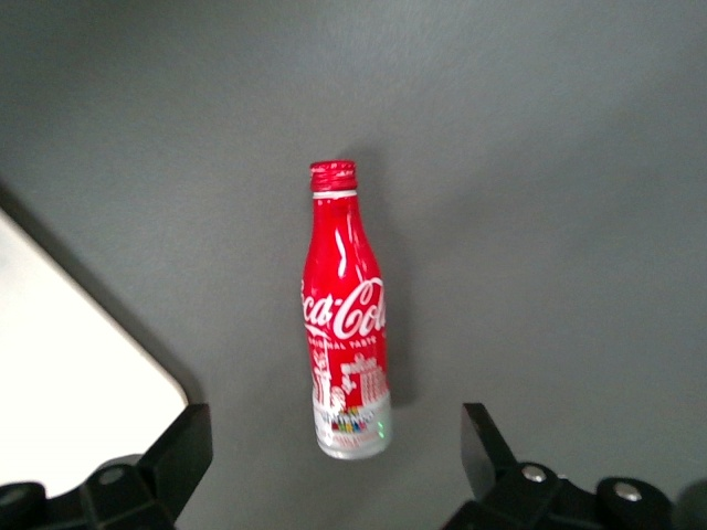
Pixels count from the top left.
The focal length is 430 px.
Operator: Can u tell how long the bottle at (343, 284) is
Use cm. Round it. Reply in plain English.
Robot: Best guess, 18 centimetres.
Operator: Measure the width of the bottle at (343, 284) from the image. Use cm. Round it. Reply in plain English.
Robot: roughly 5 centimetres
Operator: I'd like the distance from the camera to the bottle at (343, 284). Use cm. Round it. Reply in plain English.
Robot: It's about 24 centimetres away.
